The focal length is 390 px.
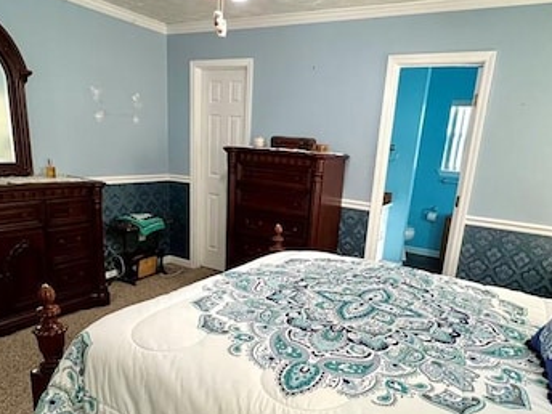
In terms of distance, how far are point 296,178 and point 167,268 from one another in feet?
6.61

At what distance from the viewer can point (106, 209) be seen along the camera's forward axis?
3.81 m

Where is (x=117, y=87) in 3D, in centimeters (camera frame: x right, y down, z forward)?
(-146, -107, 382)

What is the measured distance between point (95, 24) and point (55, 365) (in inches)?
124

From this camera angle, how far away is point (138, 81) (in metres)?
4.01

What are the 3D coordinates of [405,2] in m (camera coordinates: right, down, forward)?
(0.96, -1.48, 3.07)

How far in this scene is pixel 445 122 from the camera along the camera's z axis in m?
5.16

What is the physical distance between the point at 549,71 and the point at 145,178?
3591mm

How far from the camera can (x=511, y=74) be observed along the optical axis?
2799 millimetres

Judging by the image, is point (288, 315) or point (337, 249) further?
point (337, 249)

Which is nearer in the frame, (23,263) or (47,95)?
(23,263)

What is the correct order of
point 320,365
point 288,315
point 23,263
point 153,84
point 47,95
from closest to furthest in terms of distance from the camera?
point 320,365 < point 288,315 < point 23,263 < point 47,95 < point 153,84

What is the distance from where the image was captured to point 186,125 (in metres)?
4.22

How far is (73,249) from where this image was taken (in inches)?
121

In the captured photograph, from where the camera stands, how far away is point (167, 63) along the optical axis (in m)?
4.25

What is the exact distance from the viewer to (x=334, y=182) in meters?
3.34

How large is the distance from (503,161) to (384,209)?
42.8 inches

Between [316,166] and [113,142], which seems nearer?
[316,166]

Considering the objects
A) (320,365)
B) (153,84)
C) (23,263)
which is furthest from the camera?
(153,84)

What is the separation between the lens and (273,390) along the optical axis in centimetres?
99

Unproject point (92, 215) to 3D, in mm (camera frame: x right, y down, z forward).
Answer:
(-1474, 101, 3165)

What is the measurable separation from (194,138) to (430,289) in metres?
3.05

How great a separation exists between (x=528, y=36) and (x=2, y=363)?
4018 millimetres
